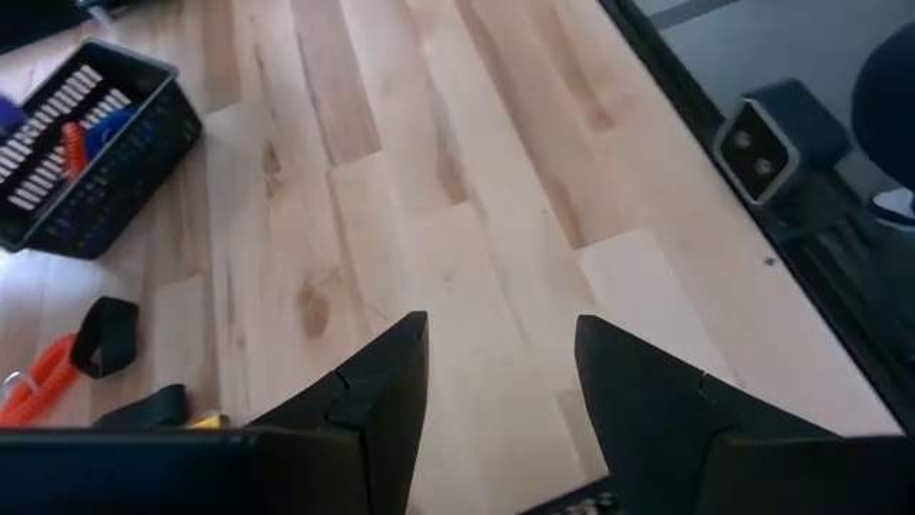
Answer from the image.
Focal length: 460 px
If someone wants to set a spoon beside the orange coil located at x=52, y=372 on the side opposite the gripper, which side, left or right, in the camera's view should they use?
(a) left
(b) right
(a)
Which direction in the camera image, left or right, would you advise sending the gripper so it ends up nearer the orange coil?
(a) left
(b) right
(a)
